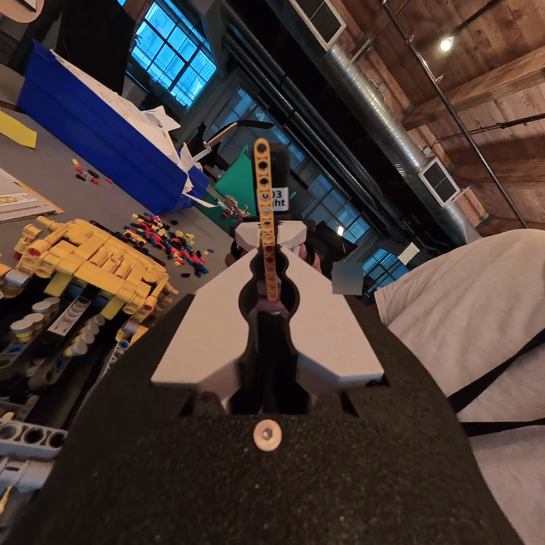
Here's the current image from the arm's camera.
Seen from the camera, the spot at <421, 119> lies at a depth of 323.2cm.
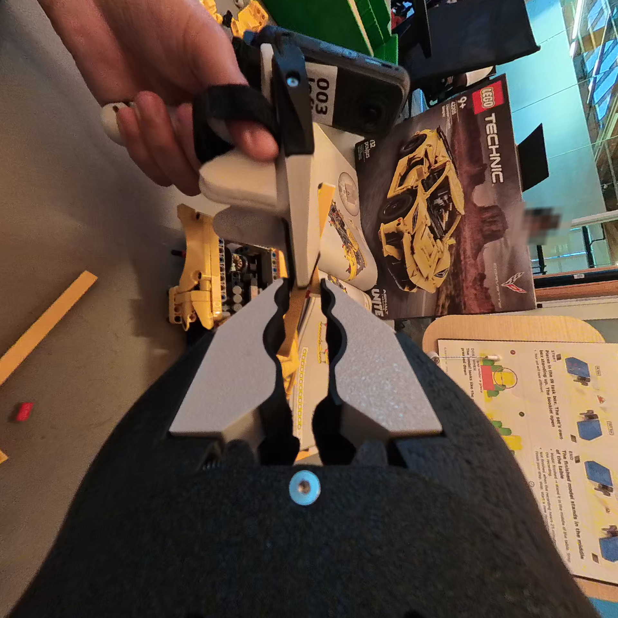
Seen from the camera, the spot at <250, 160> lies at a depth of 13.5cm.
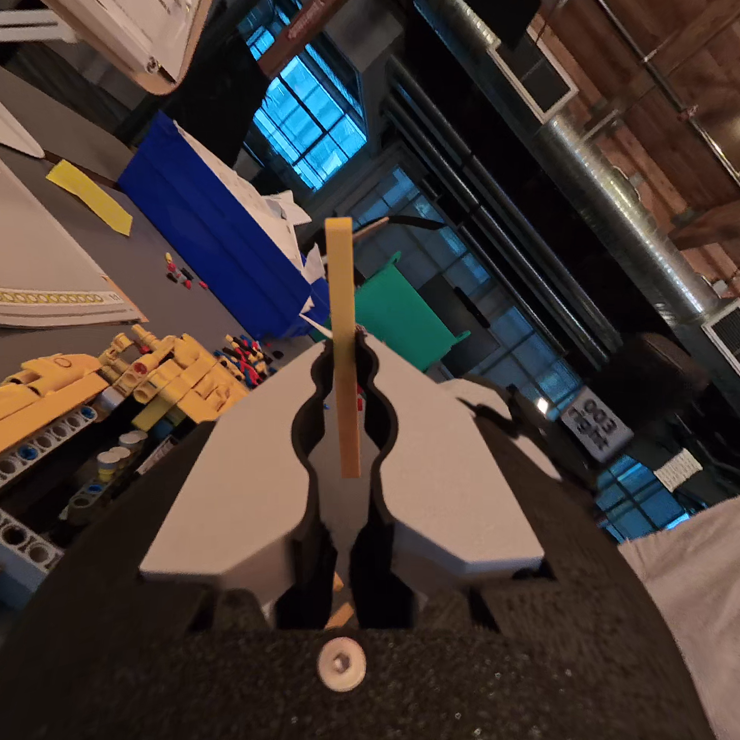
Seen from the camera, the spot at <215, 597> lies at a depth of 5.9cm.
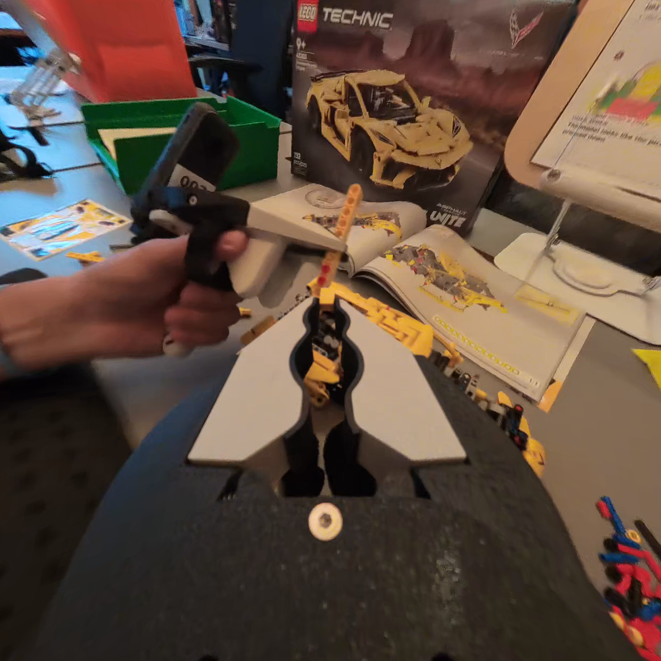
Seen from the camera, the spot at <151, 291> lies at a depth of 19.4cm.
